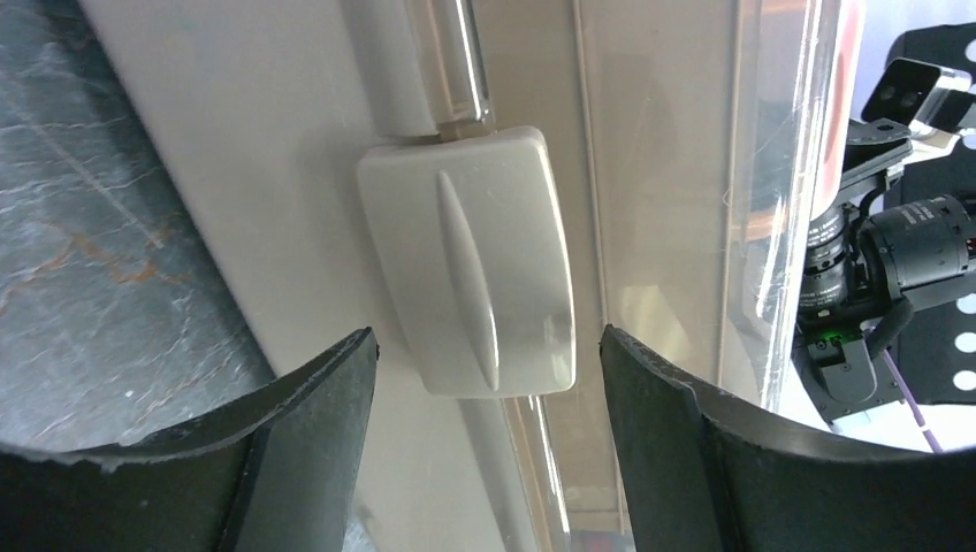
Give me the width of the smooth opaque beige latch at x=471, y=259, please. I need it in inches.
About 2.2 inches across.
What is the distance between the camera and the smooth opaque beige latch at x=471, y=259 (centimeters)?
Maybe 14.2 centimeters.
